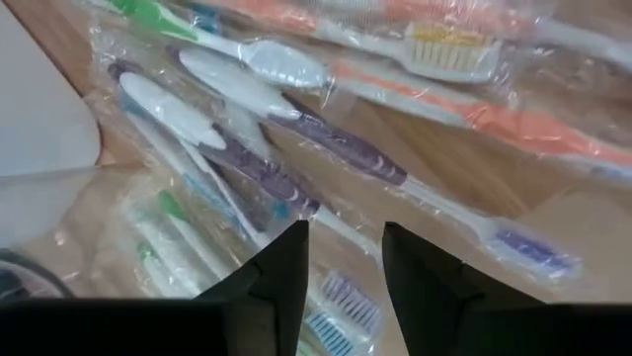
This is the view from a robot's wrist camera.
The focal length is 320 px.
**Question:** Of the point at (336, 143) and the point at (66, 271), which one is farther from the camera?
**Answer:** The point at (66, 271) lies farther out.

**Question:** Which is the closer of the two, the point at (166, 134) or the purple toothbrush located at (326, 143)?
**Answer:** The closer one is the purple toothbrush located at (326, 143).

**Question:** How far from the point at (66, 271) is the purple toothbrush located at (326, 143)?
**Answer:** Around 24.3cm.

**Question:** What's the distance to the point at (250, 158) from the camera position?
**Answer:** The point at (250, 158) sits about 14.7cm away.

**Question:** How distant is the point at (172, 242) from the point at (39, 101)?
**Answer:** Close to 10.3cm.

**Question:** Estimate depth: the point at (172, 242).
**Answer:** About 18.3cm.

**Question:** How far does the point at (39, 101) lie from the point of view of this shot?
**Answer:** The point at (39, 101) sits about 16.9cm away.

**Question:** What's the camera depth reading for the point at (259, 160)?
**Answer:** Around 14.7cm.

